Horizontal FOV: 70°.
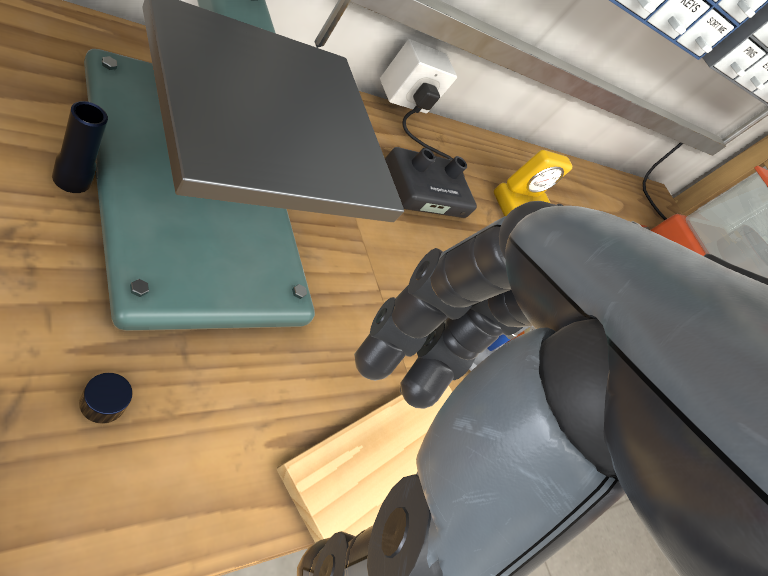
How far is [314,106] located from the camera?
47.6cm

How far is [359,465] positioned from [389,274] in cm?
27.3

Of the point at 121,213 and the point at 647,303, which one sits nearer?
the point at 647,303

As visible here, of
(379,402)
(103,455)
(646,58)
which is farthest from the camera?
(646,58)

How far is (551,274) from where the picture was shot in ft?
0.335

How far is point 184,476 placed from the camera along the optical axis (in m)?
0.455

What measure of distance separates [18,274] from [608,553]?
211.3cm

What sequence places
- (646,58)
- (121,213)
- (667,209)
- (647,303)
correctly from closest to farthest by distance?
(647,303) → (121,213) → (646,58) → (667,209)

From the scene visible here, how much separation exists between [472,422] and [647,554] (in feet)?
8.019

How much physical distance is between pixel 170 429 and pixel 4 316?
0.159 metres

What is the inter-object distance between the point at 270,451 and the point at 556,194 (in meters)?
0.863

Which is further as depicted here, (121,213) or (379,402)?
(379,402)

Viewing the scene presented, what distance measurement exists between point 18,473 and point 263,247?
29.4 centimetres

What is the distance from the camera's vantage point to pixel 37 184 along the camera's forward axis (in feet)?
1.683

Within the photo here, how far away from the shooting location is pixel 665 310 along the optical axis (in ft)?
0.245

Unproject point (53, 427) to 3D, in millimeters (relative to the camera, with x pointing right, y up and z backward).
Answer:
(-253, -107, -420)

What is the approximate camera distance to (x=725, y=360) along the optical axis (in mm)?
64

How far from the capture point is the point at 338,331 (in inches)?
24.71

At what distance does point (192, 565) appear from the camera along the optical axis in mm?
426

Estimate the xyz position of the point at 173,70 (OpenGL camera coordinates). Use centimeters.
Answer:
(-15.3, 15.8, -40.0)

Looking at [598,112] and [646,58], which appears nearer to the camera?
[646,58]

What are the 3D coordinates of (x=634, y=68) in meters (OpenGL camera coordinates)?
(0.510, 0.447, -1.119)

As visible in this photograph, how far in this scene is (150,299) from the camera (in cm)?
48.5
